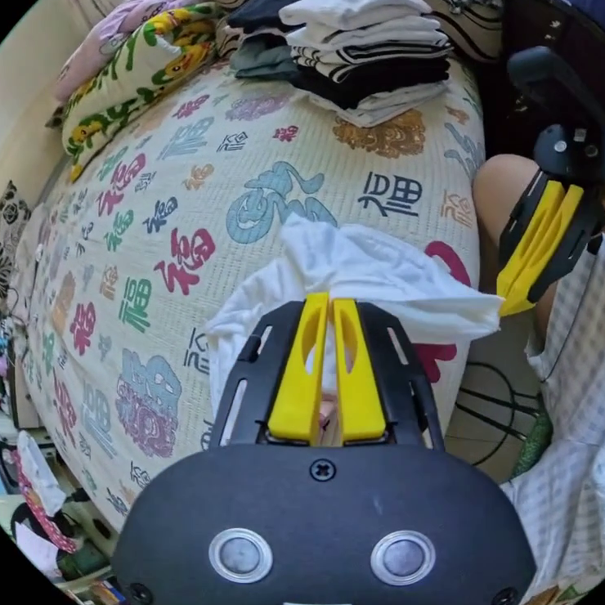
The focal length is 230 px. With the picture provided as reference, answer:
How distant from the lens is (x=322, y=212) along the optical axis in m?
0.453

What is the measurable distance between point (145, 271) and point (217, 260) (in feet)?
0.800

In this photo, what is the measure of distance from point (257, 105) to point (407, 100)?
49.1 cm

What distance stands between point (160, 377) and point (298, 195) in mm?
521

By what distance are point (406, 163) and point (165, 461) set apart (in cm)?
92.1

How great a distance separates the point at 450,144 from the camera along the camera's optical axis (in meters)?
0.422

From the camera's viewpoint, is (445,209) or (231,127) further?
(231,127)

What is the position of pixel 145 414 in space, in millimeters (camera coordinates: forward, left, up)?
(472, 402, -283)

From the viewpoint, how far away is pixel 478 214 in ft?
1.349

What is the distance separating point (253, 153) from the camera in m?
0.536

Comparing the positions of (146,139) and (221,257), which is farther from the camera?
(146,139)

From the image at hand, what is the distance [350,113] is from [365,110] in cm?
4.2

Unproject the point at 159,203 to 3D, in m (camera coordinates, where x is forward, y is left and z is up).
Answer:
(0.586, 0.439, 0.288)

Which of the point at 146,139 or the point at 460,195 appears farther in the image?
the point at 146,139

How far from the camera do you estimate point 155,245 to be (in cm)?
54.9

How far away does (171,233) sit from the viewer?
1.779ft

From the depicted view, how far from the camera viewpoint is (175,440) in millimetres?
441

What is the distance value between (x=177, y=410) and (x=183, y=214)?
0.481 meters

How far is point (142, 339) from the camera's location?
50.8 cm

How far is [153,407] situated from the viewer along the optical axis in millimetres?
468

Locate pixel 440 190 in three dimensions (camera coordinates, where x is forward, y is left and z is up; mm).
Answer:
(407, -298, 245)
